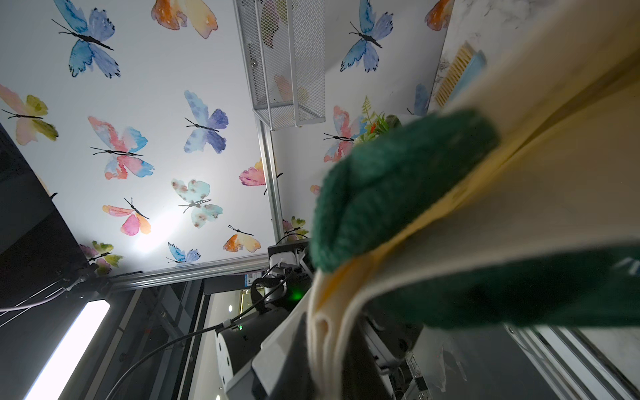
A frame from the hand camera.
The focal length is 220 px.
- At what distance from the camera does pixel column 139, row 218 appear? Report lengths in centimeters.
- 62.3 cm
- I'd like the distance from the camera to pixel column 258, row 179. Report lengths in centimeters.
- 62.5 cm
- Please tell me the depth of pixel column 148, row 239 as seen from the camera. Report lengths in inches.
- 25.8 in
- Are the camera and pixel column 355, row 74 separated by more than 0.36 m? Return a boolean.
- true
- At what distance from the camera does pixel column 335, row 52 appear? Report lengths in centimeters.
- 49.6 cm
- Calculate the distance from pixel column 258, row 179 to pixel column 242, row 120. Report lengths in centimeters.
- 15.0 cm
